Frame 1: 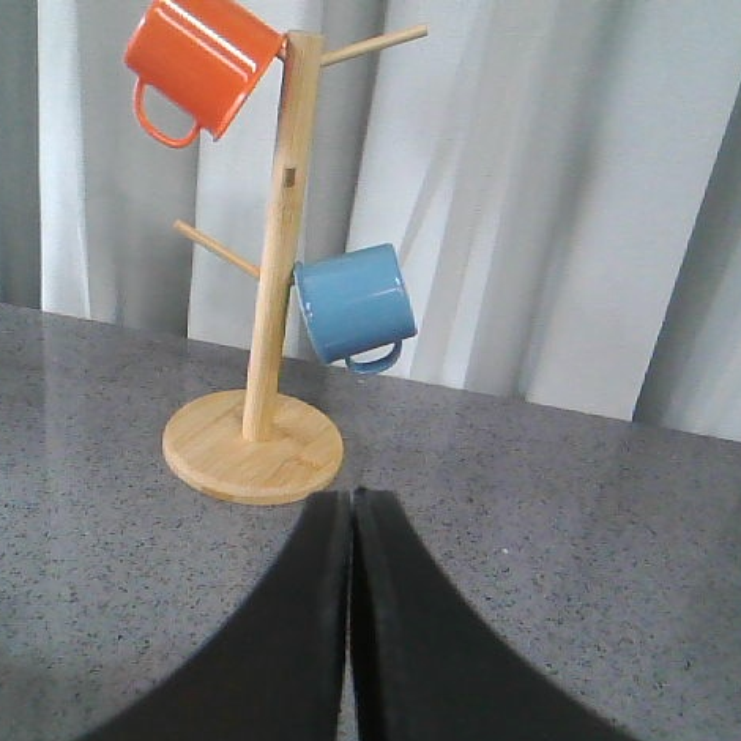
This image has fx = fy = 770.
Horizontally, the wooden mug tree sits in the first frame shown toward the left.
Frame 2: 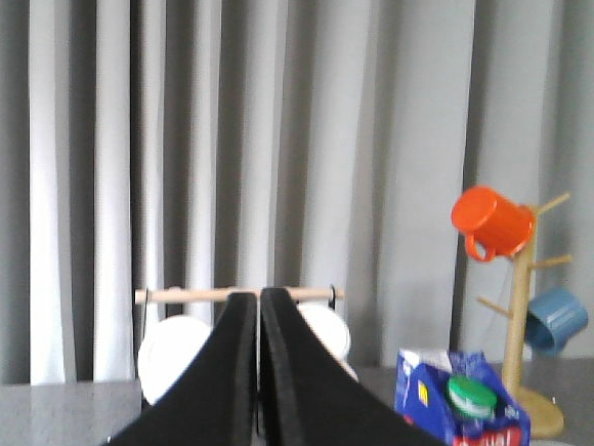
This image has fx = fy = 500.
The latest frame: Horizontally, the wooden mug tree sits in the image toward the right.
